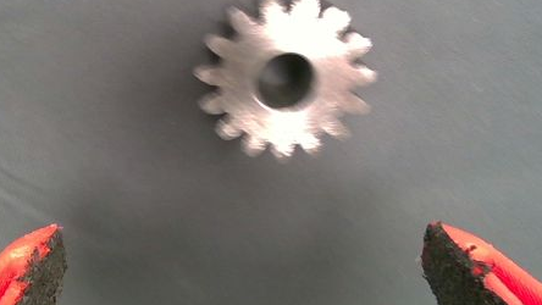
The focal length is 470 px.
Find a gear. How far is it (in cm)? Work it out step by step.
Pixel: (286, 77)
Edges: (195, 75), (375, 75)
Apparent size = 375 - 195 = 180 px
True size ≈ 4.2 cm
Depth = focal length * true size / apparent size = 470 * 4.2 / 180 = 11.0 cm
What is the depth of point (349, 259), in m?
0.155
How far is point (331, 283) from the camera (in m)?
0.159
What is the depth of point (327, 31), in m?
0.106
